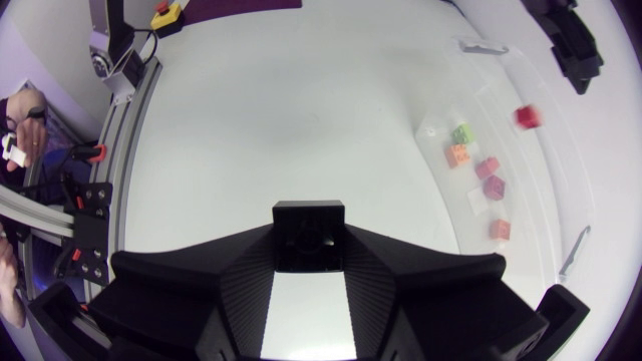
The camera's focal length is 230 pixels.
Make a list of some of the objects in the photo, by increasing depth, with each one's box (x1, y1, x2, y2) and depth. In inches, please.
orange cube: [491, 220, 511, 241]; 7.0 in
pink cube: [484, 175, 505, 201]; 7.1 in
pink cube: [475, 156, 500, 179]; 7.6 in
green cube: [452, 123, 474, 144]; 8.4 in
orange cube: [445, 144, 470, 168]; 9.4 in

